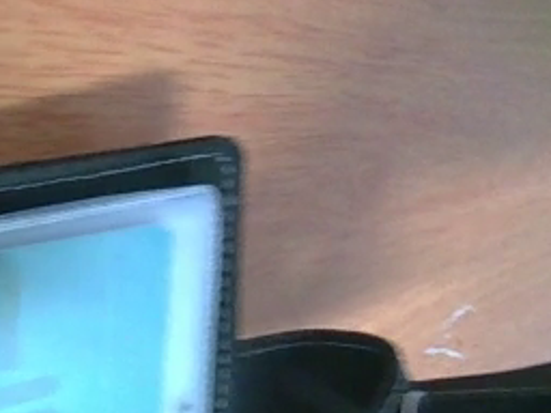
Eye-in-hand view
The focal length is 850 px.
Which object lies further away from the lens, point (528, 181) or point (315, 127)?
Point (528, 181).
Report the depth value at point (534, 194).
0.384 meters.
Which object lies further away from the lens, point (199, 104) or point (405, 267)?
Point (405, 267).
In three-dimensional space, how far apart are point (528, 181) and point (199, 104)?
0.236 meters.
